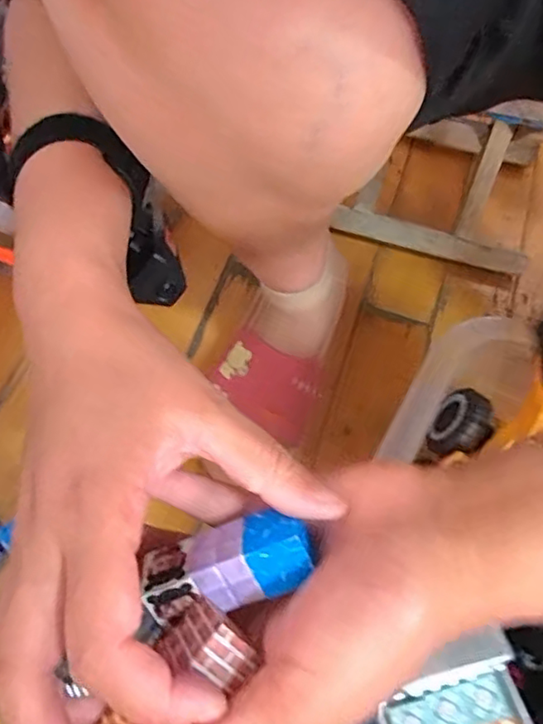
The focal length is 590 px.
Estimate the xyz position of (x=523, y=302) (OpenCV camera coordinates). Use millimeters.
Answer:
(268, -66, 653)

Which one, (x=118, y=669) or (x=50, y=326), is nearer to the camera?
(x=118, y=669)

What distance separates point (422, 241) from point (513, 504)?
0.499 meters

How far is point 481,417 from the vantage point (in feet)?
1.300

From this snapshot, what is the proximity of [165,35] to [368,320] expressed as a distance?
19.43 inches

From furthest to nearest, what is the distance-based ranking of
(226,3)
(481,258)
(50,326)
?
(481,258), (50,326), (226,3)

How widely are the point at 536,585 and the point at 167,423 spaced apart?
124 millimetres

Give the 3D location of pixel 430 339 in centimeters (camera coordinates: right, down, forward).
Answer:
(16.1, -2.6, 62.3)

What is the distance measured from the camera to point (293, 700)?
0.573ft

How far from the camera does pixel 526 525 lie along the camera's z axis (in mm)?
186

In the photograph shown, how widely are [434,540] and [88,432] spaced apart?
11.5 centimetres

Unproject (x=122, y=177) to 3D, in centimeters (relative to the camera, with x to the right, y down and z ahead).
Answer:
(-7.4, -9.1, 28.1)

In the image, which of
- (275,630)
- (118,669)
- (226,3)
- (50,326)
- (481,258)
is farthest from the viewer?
(481,258)

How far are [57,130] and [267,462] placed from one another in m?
0.200

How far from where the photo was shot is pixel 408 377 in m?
0.604

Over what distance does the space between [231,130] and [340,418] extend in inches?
16.20

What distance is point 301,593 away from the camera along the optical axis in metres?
0.198

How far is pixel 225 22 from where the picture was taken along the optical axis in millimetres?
144

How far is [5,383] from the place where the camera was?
0.565 meters

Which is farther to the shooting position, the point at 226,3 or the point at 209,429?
the point at 209,429

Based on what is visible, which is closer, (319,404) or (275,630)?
(275,630)

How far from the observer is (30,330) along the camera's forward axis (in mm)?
231

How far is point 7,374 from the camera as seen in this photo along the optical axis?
57.0cm
